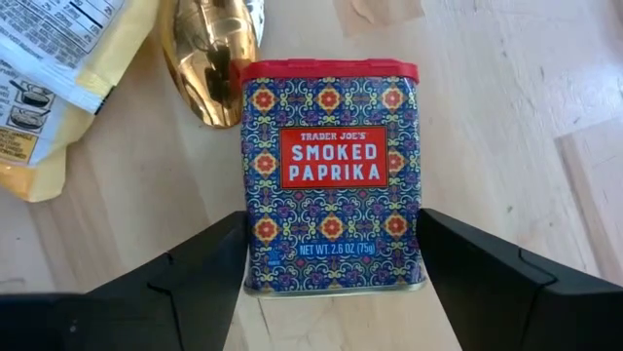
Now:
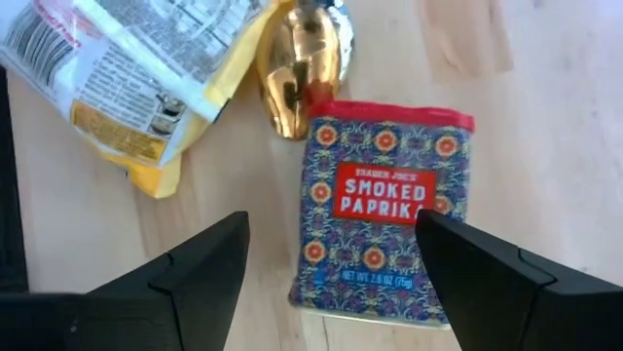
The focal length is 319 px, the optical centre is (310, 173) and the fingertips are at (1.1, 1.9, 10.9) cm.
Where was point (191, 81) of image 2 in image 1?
[55, 65]
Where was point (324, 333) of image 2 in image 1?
[261, 316]
